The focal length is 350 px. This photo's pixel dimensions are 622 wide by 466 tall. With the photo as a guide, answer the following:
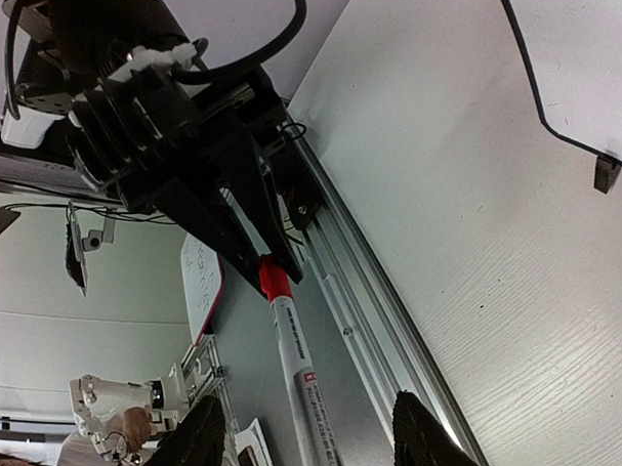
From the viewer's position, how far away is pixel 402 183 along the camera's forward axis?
40.9 cm

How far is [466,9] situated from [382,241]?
30.9 centimetres

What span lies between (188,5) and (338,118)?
32.4cm

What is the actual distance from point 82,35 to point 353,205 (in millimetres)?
395

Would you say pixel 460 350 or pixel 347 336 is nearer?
pixel 460 350

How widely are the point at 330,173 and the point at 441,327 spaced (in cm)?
28.8

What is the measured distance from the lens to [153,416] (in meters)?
0.890

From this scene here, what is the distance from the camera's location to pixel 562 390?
0.735 ft

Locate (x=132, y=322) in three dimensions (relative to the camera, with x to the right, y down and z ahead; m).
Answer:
(-0.947, 0.474, 1.674)

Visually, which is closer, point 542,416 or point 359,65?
point 542,416

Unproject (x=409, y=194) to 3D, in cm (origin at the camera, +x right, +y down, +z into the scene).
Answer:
(11.4, -4.5, 39.9)

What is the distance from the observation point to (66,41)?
134 mm

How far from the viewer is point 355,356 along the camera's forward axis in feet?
1.384

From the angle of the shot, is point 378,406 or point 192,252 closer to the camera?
point 378,406

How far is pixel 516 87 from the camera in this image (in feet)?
0.946

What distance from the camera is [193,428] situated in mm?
75

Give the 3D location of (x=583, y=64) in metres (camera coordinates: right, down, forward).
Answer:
(0.167, -0.103, 0.154)

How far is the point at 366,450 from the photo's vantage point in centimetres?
38.5

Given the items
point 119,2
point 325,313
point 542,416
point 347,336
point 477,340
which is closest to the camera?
point 119,2

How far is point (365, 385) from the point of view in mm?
401

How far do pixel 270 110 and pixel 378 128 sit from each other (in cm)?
30.6

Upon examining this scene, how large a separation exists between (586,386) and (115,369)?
213.7 centimetres

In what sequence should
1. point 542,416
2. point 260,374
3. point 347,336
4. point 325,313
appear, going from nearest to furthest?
point 542,416
point 347,336
point 325,313
point 260,374
